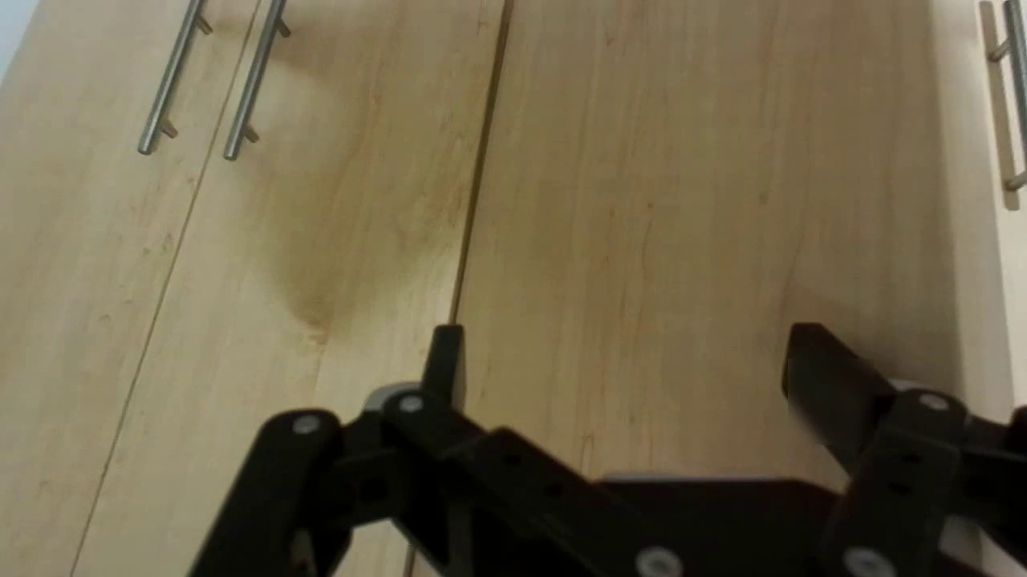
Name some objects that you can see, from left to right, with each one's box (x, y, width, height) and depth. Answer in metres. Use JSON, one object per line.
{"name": "light wood cabinet", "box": [0, 0, 256, 575], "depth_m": 0.569}
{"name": "light wood cabinet", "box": [76, 0, 426, 576], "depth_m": 0.528}
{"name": "light wood cabinet", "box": [457, 0, 556, 489], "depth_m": 0.512}
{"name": "light wood cabinet", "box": [936, 0, 91, 577], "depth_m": 0.499}

